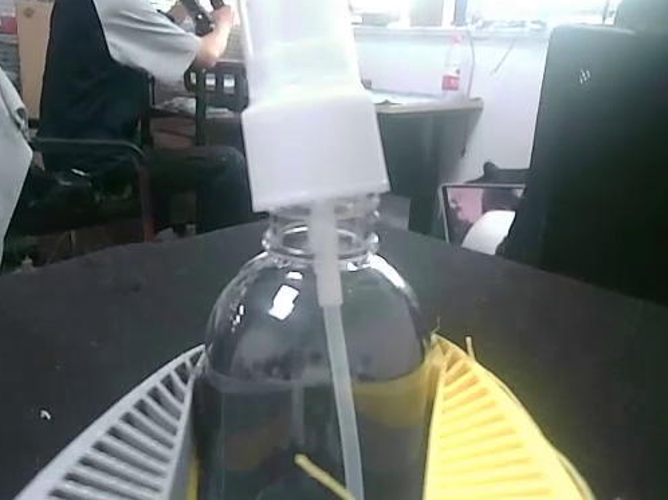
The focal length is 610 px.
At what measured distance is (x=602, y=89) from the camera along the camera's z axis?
53.4cm

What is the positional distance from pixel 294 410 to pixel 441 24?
2.445 m

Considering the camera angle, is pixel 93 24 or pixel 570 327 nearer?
pixel 570 327

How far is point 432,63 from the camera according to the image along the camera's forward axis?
7.657ft

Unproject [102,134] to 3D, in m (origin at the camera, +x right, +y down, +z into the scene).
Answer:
(-0.603, -0.300, 1.561)

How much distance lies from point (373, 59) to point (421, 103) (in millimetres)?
543

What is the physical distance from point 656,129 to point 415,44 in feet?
6.535

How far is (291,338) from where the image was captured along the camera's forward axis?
0.100 metres

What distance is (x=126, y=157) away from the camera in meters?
1.566

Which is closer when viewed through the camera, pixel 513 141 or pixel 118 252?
pixel 118 252

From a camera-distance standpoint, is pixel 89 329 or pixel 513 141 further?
pixel 513 141

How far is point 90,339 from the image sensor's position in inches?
11.39

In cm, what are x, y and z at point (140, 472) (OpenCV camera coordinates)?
(-2.9, 3.3, 9.0)

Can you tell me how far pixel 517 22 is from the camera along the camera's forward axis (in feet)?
7.157

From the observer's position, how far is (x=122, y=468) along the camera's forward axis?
0.090 m

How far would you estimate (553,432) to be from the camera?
252mm

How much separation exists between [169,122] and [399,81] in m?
1.010

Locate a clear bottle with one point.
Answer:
(283,335)
